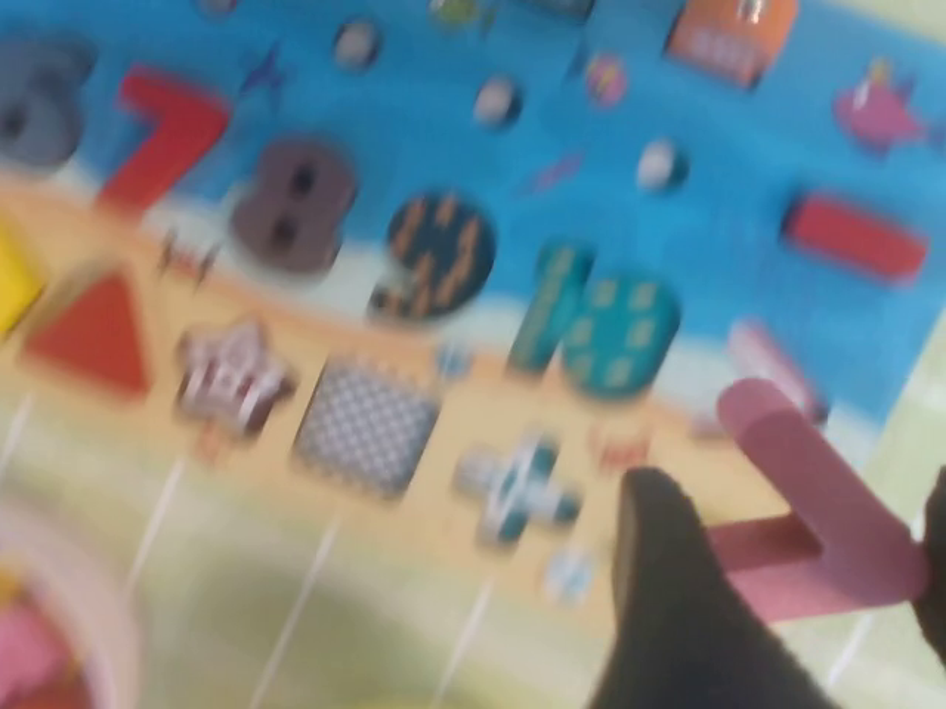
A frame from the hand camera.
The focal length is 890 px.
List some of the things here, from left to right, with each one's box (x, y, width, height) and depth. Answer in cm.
- black number nine piece: [0, 38, 96, 130]; 24.3 cm
- blue wooden puzzle board: [3, 0, 943, 422]; 23.4 cm
- red triangle block: [24, 272, 127, 125]; 25.3 cm
- red number seven piece: [99, 68, 132, 149]; 24.1 cm
- star-shaped block: [177, 321, 120, 116]; 25.2 cm
- brown number eight piece: [231, 139, 125, 136]; 24.2 cm
- checkered square block: [294, 360, 146, 136]; 25.0 cm
- red number seven piece: [710, 380, 220, 242]; 14.0 cm
- red rectangular block: [783, 195, 144, 86]; 22.7 cm

